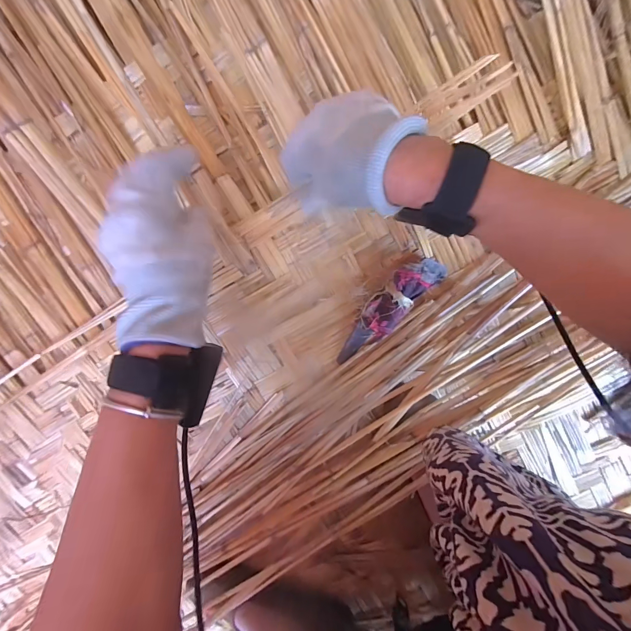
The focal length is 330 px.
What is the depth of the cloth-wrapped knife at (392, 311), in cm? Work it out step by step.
Edge pixels: (337, 361), (437, 260)
True size across the view ≈ 15.0 cm
Apparent size = sqrt((437 - 337)^2 + (361 - 260)^2) = 142 px
Distance = focal length * true size / apparent size = 330 * 15.0 / 142 = 34.9 cm
